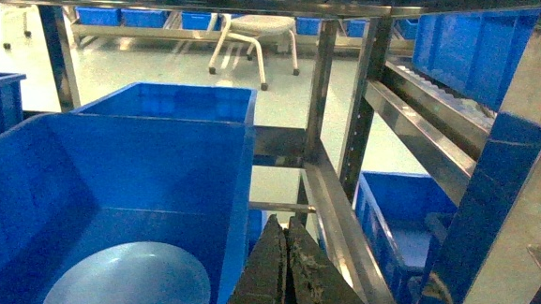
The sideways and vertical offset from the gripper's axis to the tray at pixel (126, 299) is 158 mm left and 322 mm down.
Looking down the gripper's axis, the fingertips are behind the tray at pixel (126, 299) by 218 mm.
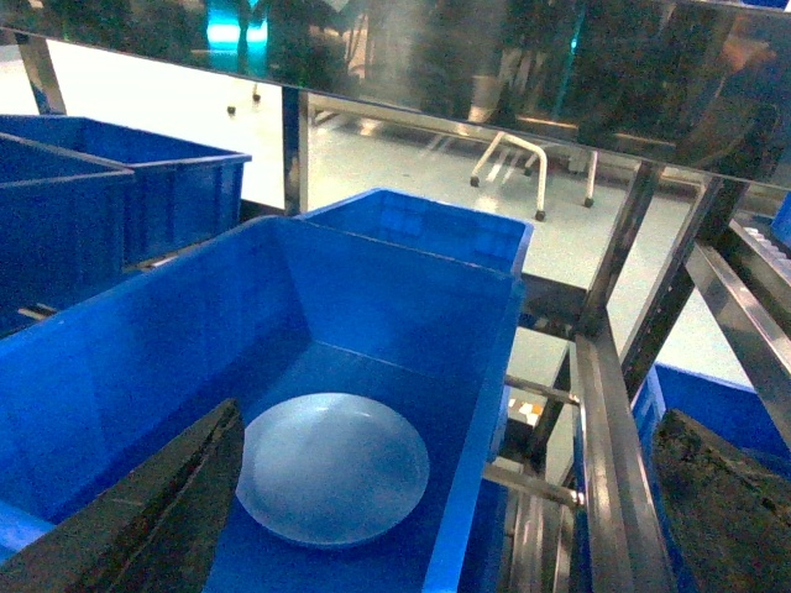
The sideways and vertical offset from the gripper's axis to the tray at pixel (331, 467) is 84 mm left and 316 mm down.
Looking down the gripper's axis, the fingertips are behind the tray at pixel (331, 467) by 269 mm.
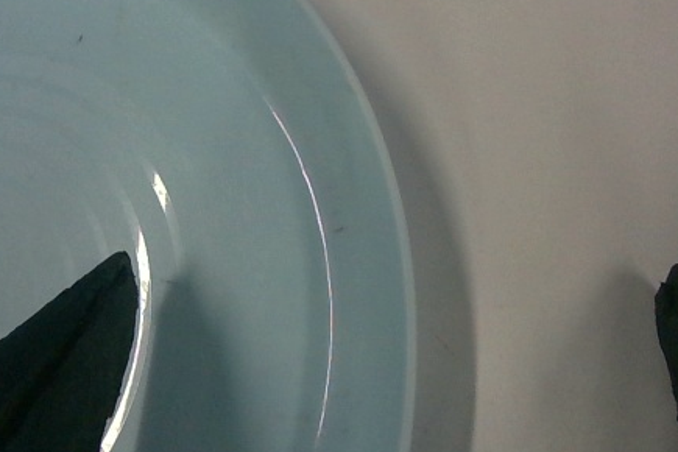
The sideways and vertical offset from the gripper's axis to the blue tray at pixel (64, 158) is 61 mm left and 8 mm up.
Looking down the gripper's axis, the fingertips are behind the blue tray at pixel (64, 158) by 24 mm.
